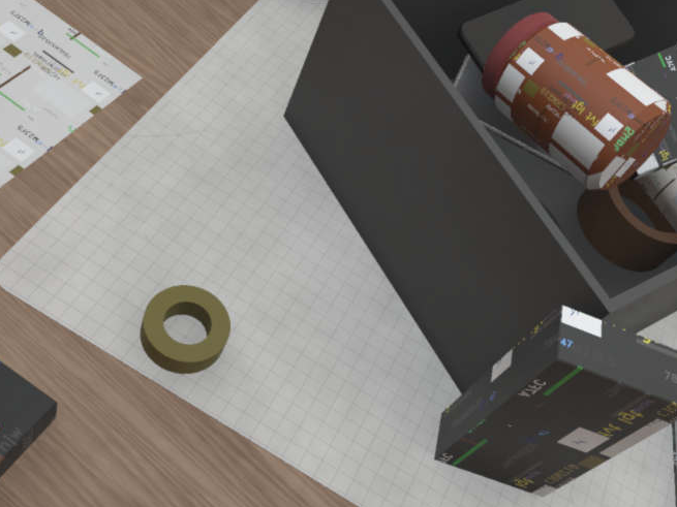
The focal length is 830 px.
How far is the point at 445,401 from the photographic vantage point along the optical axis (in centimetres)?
60.8

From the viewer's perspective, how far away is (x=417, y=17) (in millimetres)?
673

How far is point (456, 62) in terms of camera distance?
773 mm

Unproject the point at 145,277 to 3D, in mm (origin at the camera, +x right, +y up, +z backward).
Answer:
(-135, -17, -585)

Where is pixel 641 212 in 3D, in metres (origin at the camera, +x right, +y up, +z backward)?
(0.288, 0.039, -0.783)

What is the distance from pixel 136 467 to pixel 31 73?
322 millimetres

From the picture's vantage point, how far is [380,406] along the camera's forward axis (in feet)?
1.93

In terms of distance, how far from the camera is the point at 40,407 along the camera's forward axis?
1.602 feet

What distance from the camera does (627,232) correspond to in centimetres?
70.5

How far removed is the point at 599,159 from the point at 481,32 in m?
0.17

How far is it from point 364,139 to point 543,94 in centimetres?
13.6

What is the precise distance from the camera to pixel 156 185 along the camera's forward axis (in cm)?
62.9

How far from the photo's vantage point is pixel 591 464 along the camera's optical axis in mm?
533

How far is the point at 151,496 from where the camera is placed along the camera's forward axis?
1.664ft

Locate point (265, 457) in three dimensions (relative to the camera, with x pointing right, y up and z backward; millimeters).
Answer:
(-48, -134, -543)
